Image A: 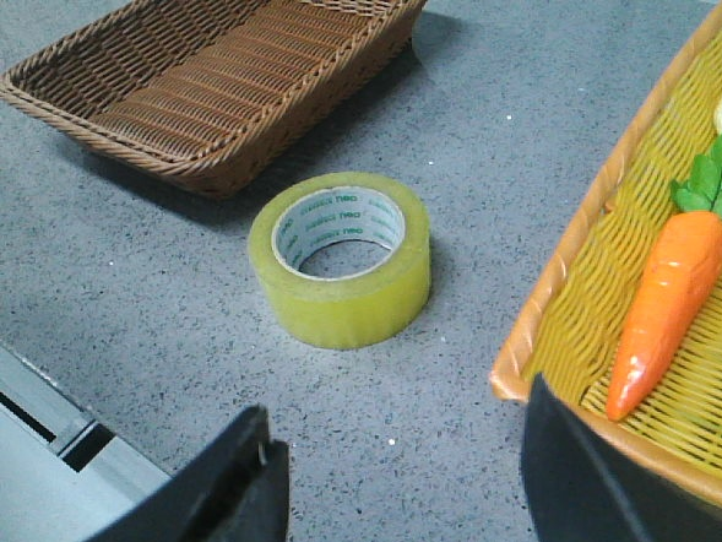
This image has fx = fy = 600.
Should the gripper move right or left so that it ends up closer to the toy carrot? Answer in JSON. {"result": "right"}
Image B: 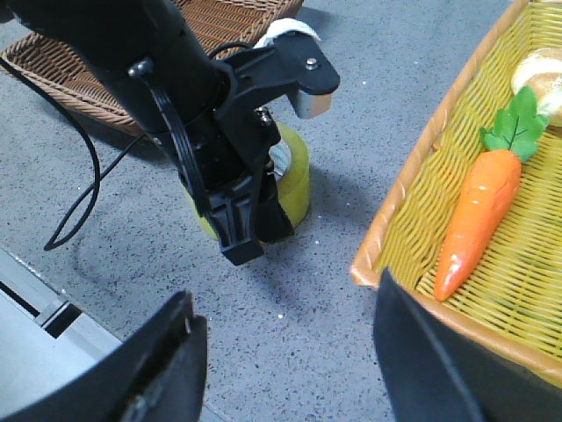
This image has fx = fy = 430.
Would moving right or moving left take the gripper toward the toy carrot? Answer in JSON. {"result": "right"}
